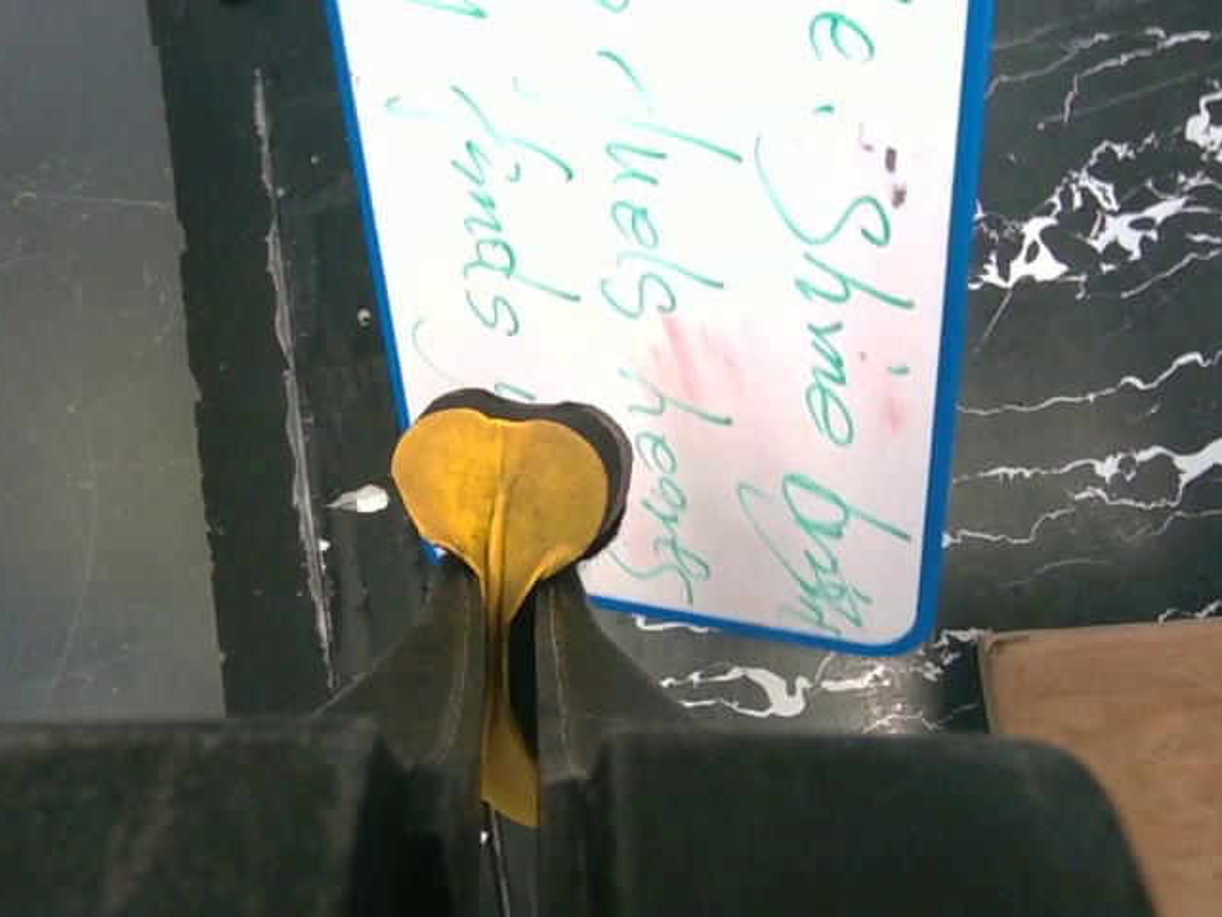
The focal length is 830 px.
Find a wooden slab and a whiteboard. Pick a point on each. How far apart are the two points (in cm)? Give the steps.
Wooden slab: at (1184, 705), depth ≈ 30.2 cm
Whiteboard: at (770, 306), depth ≈ 25.3 cm
Gap in the image plane ≈ 21.7 cm
Depth gap = 30.2 - 25.3 = 4.9 cm
Straight-line distance = √(gap in the image plane² + depth gap²) = √(21.7² + 4.9²) = 22.2 cm
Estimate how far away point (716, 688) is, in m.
0.349
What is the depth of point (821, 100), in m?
0.216
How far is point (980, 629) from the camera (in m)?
0.331
